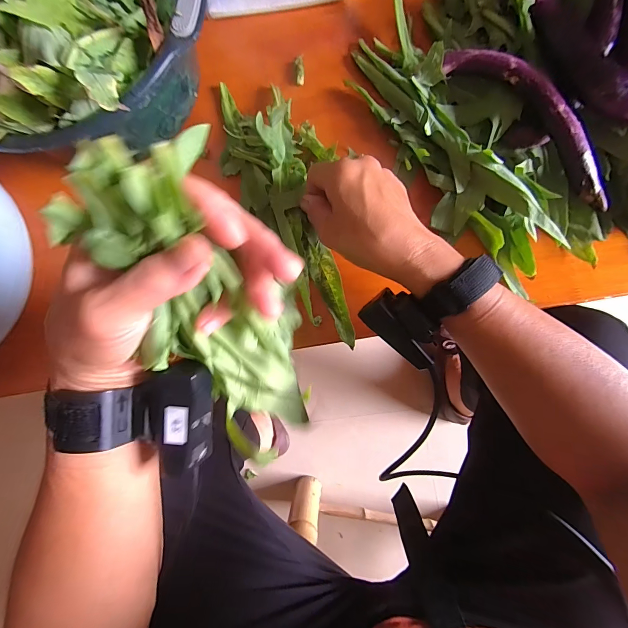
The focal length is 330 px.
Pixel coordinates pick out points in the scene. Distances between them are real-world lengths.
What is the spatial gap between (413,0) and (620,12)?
190 millimetres

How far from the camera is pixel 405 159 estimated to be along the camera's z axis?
1.089 feet

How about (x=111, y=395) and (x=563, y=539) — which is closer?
(x=111, y=395)

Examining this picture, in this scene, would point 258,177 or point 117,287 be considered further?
point 258,177

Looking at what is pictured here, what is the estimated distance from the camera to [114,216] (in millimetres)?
140

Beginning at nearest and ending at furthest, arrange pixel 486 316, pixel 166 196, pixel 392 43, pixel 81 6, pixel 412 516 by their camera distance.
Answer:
1. pixel 166 196
2. pixel 486 316
3. pixel 81 6
4. pixel 392 43
5. pixel 412 516

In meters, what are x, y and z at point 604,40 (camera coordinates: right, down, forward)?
(0.252, -0.238, 0.286)

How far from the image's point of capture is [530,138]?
317mm

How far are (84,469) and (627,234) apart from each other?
1.621 ft

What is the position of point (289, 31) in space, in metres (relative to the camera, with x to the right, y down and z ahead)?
(-0.028, -0.324, 0.378)

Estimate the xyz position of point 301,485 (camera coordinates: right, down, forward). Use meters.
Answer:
(-0.026, 0.365, 0.705)

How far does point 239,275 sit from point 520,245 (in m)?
0.277

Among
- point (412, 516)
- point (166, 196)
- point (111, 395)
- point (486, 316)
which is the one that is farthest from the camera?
point (412, 516)

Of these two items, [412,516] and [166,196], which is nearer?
[166,196]

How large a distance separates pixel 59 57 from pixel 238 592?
455mm

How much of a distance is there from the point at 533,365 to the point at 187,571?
31.3cm

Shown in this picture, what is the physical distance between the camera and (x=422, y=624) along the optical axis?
290mm

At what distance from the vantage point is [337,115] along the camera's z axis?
0.361 m

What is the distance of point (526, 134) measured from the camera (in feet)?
1.037

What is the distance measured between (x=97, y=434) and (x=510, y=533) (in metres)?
0.369

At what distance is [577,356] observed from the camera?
0.729 ft

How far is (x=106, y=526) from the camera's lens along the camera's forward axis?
20.4 centimetres

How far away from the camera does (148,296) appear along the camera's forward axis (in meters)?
0.150
